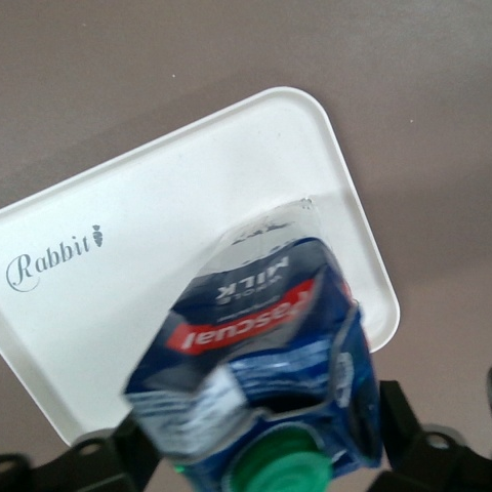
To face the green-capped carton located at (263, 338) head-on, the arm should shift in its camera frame up.
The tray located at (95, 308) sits 20 centimetres from the gripper's fingertips.
